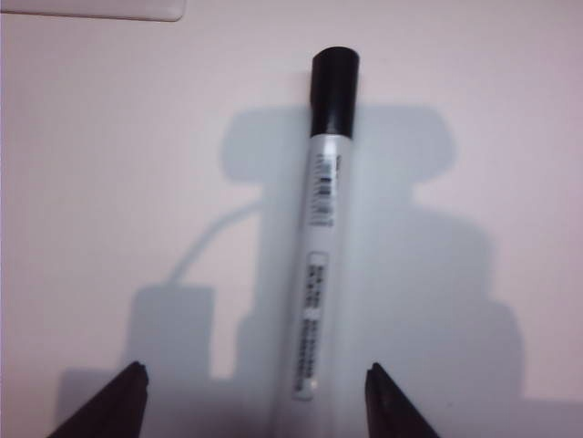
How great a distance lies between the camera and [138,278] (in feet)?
0.503

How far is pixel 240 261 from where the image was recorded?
5.90 inches

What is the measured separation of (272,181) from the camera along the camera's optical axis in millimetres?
153

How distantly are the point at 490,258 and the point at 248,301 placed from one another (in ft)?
0.276

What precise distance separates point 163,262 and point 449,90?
0.398 ft

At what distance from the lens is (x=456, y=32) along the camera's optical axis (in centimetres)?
15.3

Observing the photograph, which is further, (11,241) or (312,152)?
(11,241)

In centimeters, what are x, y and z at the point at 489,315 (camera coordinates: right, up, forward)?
(6.4, -3.2, 13.7)

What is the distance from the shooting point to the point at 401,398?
85mm

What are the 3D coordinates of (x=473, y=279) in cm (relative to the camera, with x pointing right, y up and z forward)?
(5.9, -2.1, 13.9)

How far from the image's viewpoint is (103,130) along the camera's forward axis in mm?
164

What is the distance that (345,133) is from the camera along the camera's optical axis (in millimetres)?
138

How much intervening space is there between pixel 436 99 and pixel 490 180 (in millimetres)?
35

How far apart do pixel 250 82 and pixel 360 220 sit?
6.8 centimetres

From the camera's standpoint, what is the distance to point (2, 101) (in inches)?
6.77

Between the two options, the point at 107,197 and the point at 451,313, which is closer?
the point at 451,313
